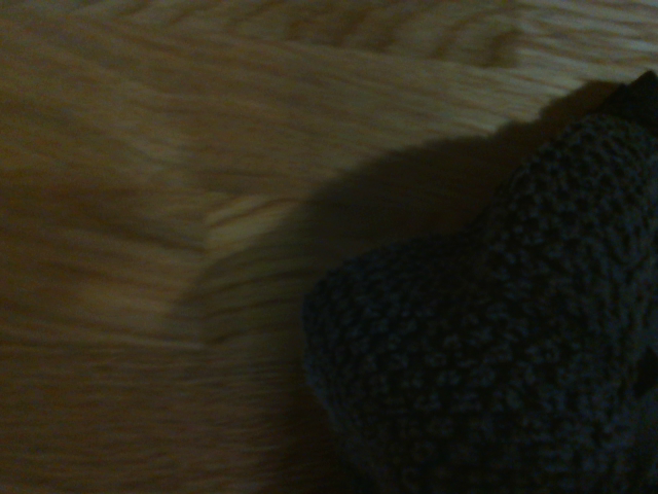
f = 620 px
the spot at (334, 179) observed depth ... 19.1 cm
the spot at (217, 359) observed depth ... 18.9 cm
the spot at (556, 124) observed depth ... 19.7 cm
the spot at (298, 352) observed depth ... 19.1 cm
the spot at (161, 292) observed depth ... 18.6 cm
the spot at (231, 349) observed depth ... 18.9 cm
